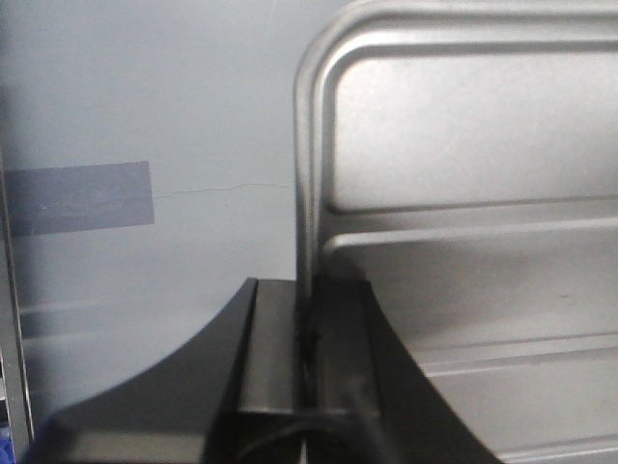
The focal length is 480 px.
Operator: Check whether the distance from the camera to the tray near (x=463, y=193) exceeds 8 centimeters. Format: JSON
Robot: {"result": true}
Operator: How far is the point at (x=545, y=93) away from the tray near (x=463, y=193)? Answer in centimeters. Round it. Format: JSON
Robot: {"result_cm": 3}
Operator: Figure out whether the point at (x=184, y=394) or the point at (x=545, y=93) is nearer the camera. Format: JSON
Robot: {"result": "point at (x=184, y=394)"}
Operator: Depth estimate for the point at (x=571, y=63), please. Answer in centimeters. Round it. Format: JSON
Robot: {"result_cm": 11}
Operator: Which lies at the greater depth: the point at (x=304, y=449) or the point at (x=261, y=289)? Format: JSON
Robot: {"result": "point at (x=261, y=289)"}
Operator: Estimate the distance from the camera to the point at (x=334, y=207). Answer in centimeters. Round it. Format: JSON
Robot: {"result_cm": 11}
